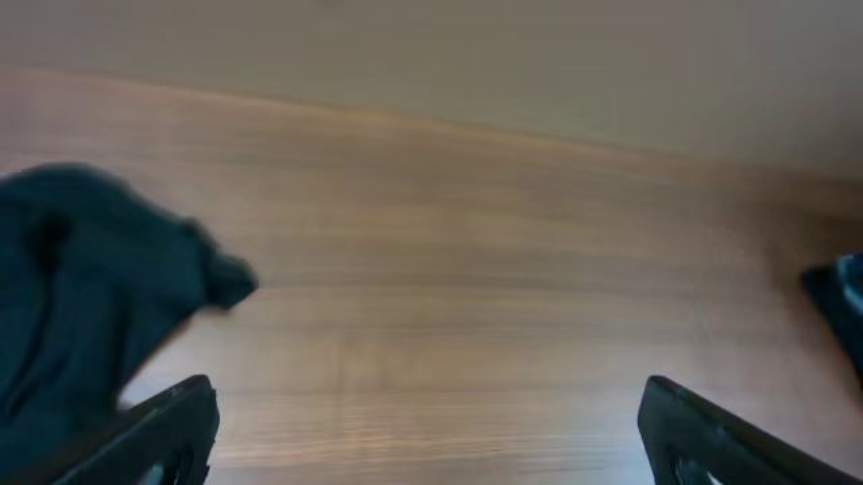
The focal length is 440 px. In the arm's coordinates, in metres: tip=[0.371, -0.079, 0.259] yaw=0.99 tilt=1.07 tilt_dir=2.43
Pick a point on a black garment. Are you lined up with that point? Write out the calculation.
Black garment: at (112, 268)
Spot straight below the gripper: below the picture
Gap right in the picture ≈ -0.192 m
Gap up in the picture ≈ 0.140 m
Picture right, in the arm's axes = (cos(yaw), sin(yaw)) = (cos(0.99), sin(0.99)) = (0.549, 0.836)
Picture up, in the arm's axes = (-sin(yaw), cos(yaw)) = (-0.836, 0.549)
Move = gap right * picture right + gap up * picture up = -0.192 * (0.549, 0.836) + 0.140 * (-0.836, 0.549) = (-0.222, -0.084) m
Target = tip + move = (0.371, -0.079) + (-0.222, -0.084) = (0.149, -0.163) m
Distance to move = sqrt((-0.222)^2 + (-0.084)^2) = 0.237 m
Lined up (within 0.02 m)? 0.237 >= 0.02, so no
